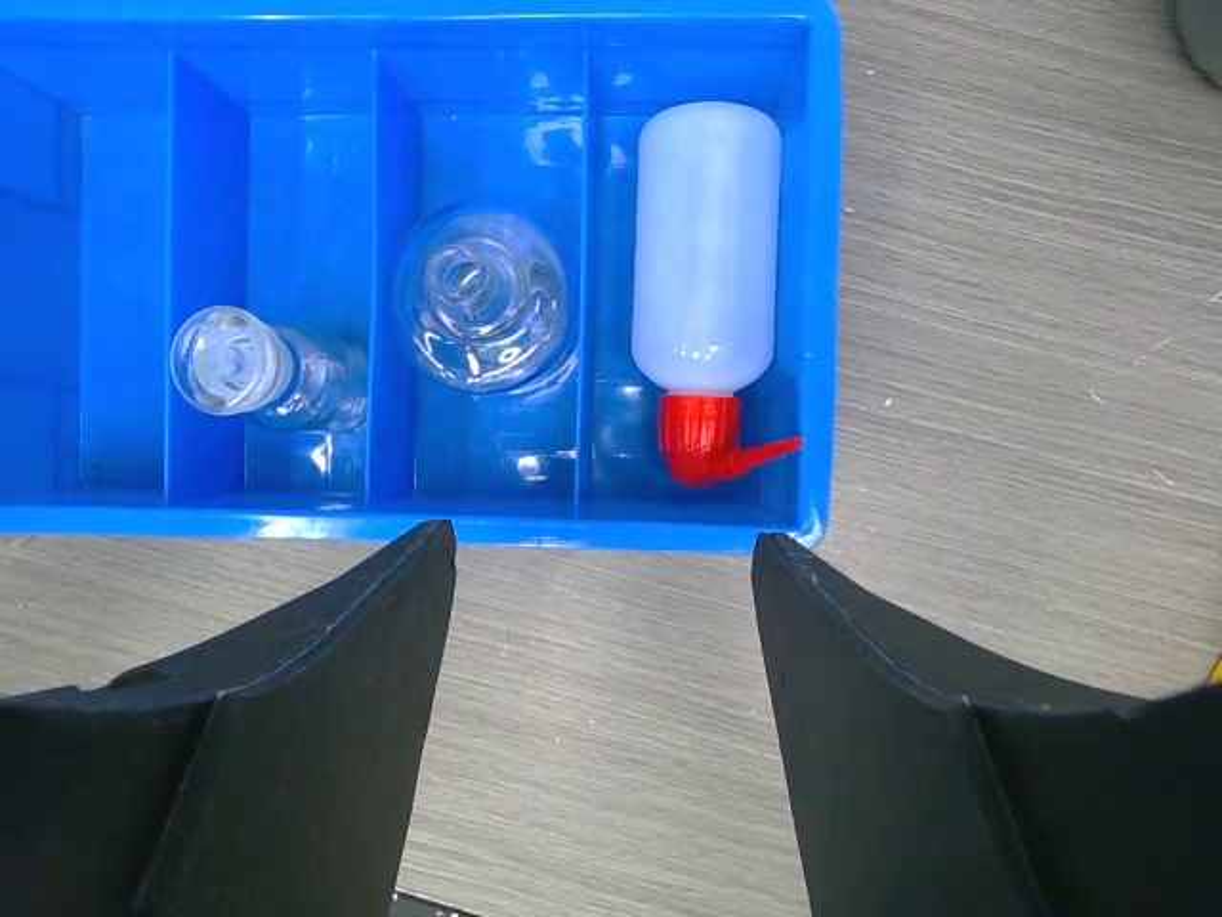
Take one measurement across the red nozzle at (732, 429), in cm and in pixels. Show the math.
Real size ≈ 3.3 cm
Endpoints: (732, 398), (732, 478)
Size in pixels = 478 − 398 = 80 px
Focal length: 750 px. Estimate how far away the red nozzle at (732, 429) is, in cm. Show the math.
Depth = focal length × real size / size in pixels = 750 × 3.3 / 80 = 30.9 cm
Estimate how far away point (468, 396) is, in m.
0.35
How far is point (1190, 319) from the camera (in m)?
0.34
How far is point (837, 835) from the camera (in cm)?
9.4
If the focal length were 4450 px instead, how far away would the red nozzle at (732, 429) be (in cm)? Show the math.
Depth = focal length × real size / size in pixels = 4450 × 3.3 / 80 = 183.6 cm
